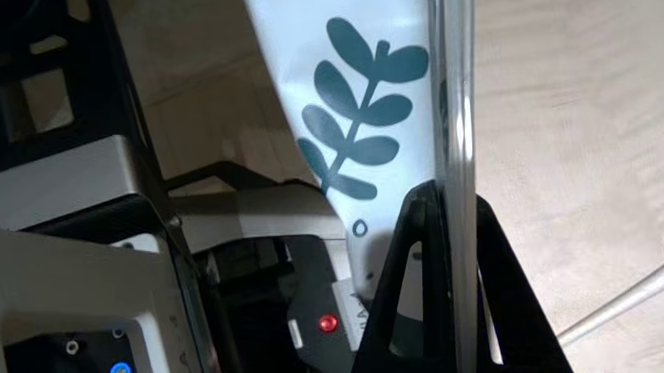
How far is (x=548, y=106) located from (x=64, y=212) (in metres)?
0.367

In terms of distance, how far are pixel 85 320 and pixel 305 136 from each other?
248mm

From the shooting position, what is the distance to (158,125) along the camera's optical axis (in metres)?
1.175

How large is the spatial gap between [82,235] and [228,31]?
82.5cm

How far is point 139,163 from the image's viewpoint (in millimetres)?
448

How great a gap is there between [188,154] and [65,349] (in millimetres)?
740

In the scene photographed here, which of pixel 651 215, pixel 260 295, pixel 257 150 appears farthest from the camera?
pixel 257 150

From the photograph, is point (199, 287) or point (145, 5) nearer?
point (199, 287)

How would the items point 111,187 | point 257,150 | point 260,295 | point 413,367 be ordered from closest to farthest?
point 413,367
point 111,187
point 260,295
point 257,150

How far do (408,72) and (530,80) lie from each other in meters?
0.162

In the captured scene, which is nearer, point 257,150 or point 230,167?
point 230,167

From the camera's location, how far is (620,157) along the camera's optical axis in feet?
0.767

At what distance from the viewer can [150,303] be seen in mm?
378

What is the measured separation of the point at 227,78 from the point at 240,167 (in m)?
0.367

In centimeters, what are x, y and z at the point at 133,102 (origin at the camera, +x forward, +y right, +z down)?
(47.3, -16.5, -7.0)

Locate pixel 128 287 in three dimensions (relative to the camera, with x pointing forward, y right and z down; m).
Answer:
(0.361, -0.132, 0.067)

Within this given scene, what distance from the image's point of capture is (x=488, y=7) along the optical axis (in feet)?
0.863

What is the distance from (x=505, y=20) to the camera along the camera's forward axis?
26.0cm

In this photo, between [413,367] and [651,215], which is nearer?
[413,367]

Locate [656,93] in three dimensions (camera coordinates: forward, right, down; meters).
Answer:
(0.237, 0.157, -0.046)

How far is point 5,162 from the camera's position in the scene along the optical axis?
1.494 feet

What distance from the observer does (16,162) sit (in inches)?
17.87

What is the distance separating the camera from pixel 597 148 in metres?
0.237
